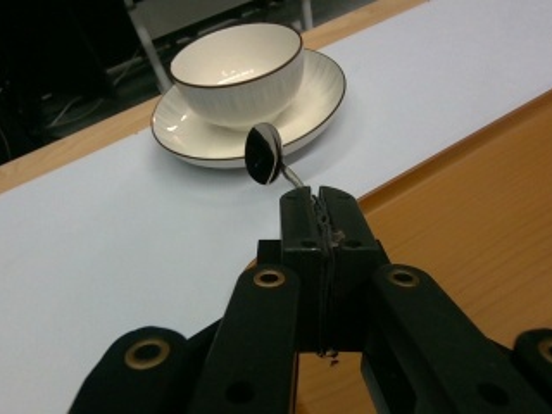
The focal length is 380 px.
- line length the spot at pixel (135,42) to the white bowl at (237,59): 1850 millimetres
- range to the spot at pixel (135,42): 1927 millimetres
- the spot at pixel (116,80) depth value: 1897 millimetres
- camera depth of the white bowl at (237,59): 361 millimetres
